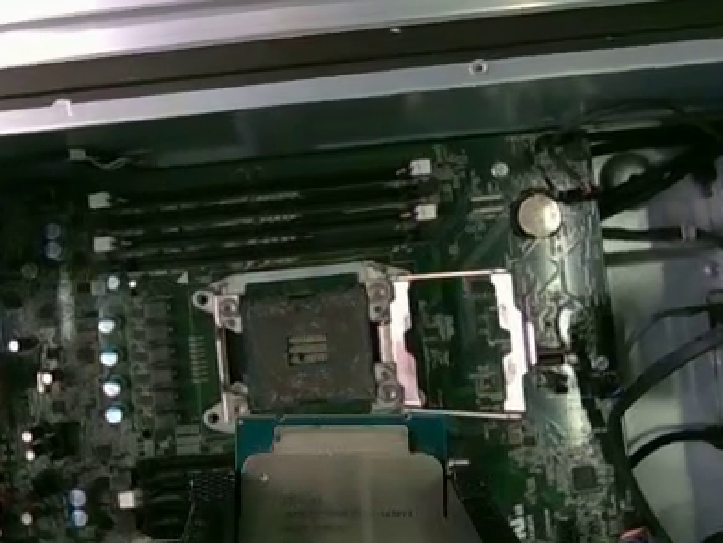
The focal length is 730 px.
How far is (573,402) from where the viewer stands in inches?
13.95

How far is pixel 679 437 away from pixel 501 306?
4.86 inches

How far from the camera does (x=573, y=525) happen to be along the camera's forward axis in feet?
1.164

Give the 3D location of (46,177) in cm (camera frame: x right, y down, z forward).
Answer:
(-14.6, -4.3, 32.6)

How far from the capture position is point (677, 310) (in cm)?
36.9

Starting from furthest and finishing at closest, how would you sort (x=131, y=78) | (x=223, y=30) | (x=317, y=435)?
(x=223, y=30) → (x=131, y=78) → (x=317, y=435)

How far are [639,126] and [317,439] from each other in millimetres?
278

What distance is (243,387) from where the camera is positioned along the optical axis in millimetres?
340

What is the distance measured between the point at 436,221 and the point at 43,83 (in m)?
0.201

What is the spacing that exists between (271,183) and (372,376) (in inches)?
3.99

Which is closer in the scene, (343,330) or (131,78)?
(131,78)

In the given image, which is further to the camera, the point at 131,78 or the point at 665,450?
the point at 665,450

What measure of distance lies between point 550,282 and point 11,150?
0.800ft

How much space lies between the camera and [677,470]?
1.218 ft

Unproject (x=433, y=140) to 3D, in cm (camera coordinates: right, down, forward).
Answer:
(3.4, -6.2, 34.9)

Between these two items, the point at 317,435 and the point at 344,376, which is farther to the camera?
the point at 344,376

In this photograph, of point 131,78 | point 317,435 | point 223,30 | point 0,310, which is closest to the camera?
point 317,435

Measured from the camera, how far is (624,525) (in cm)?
35.5

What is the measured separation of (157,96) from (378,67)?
0.061m

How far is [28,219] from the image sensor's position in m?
0.335

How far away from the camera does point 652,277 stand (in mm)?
371

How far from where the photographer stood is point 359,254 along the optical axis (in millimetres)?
345

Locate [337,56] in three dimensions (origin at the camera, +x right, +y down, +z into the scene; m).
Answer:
(-0.007, -0.058, 0.195)
